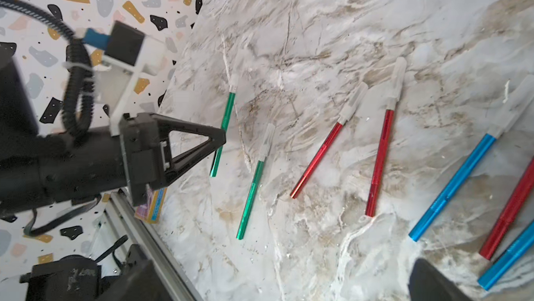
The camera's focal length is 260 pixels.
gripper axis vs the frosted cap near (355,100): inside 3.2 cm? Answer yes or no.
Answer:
no
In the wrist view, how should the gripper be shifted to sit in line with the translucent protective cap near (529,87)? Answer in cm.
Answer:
17.4 cm right, 2.6 cm up
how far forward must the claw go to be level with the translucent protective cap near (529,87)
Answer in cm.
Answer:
roughly 11.7 cm
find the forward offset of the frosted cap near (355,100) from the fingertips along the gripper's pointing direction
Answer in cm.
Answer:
roughly 19.9 cm
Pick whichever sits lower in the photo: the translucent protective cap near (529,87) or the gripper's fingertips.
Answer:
the gripper's fingertips
